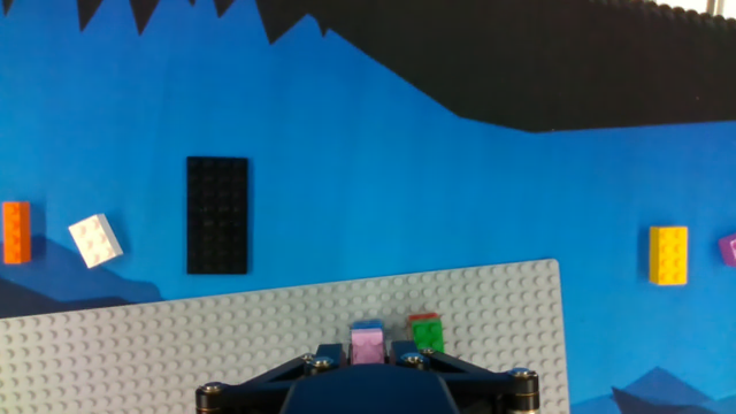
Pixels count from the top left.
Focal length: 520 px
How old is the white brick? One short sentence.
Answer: I can't tell the white brick's age from the photo.
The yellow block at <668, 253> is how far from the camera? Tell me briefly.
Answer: The yellow block at <668, 253> is at a depth of 0.292 metres.
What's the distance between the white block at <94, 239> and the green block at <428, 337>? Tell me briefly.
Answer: distance from the white block at <94, 239> to the green block at <428, 337> is roughly 0.189 metres
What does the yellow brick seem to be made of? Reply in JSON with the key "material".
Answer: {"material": "plastic"}
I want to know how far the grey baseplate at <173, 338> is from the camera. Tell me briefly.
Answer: From where the picture was taken, the grey baseplate at <173, 338> is about 0.290 metres away.
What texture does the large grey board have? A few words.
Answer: rows of round raised studs
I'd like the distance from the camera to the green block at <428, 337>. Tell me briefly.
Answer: Measured from the camera, the green block at <428, 337> is 0.286 metres away.
